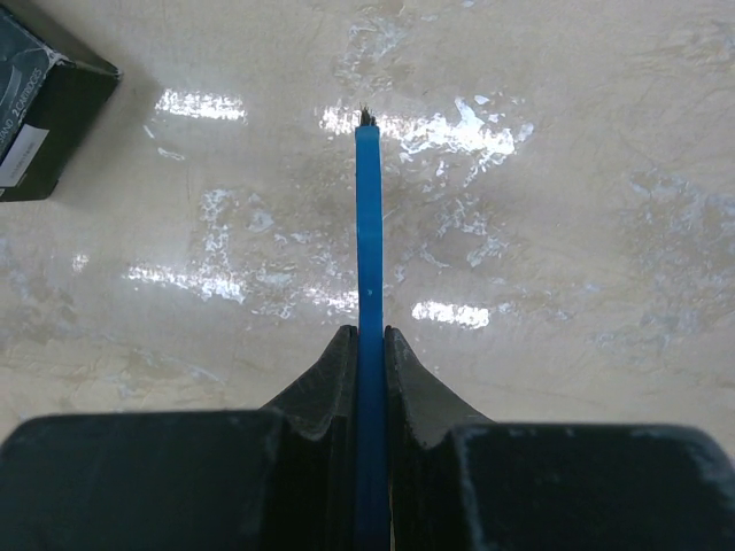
Operator: Which lies at the greater depth: the spot at (415, 41) or the spot at (366, 486)?
Robot: the spot at (415, 41)
Operator: Depth of the spot at (29, 396) from the viewer? Roughly is fine. Write numbers in words.
Robot: thirty-three centimetres
Operator: the depth at the spot at (102, 67)? Roughly is fine. Write numbers in words.
Robot: twenty-six centimetres
